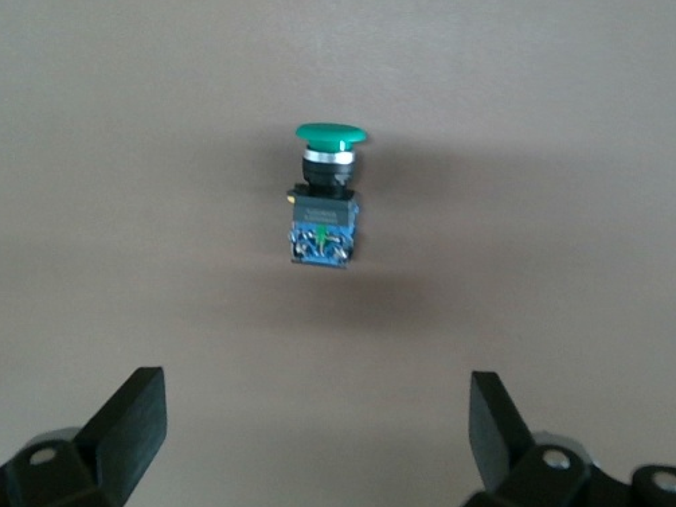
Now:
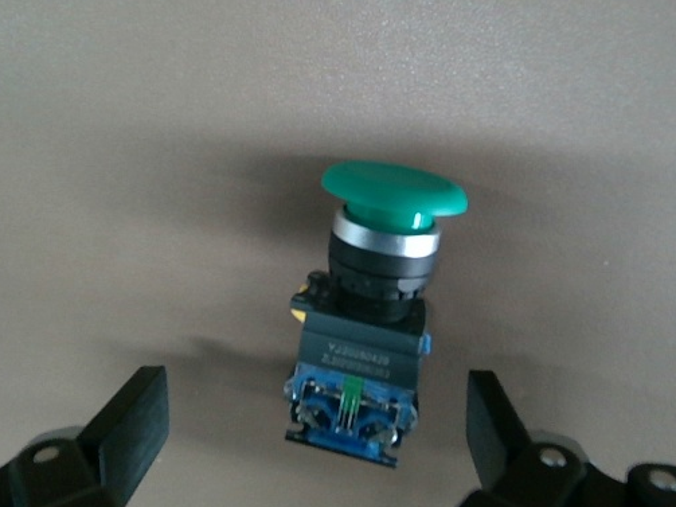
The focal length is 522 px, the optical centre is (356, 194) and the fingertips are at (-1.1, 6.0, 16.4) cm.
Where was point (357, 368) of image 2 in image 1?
[322, 220]
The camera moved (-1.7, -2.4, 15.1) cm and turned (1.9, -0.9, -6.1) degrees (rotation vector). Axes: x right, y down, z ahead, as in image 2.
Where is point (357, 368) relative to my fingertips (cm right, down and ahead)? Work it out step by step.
In image 1: (322, 220)
Lens distortion: small
With the camera's turn undone = (322, 220) rotated by (-1.9, 0.9, 6.1) degrees = (327, 234)
Disparity in y = 234 - 368 = -134 px
Pixels from centre = 234 - 194 = 40 px
Depth = (focal length × move down - pixels from centre × move ahead) / disparity = (522 × (-2.4) - 40 × 15.1) / (-134) = (-1252.8 - 604) / (-134) = -1856.8 / (-134) = 13.9 cm
Right of the camera = (x - centre x) × depth / focal length = (357 - 356) × 13.9 / 522 = 0.0 cm
Down from the camera = (y - centre y) × depth / focal length = (368 - 194) × 13.9 / 522 = 4.6 cm
Offset = (right, down, depth) - fingertips = (0.0, 4.6, 13.9) - (-1.1, 6.0, 16.4) = (1.1, -1.4, -2.5) cm
If I closed now, would that point be between the fingertips? maybe
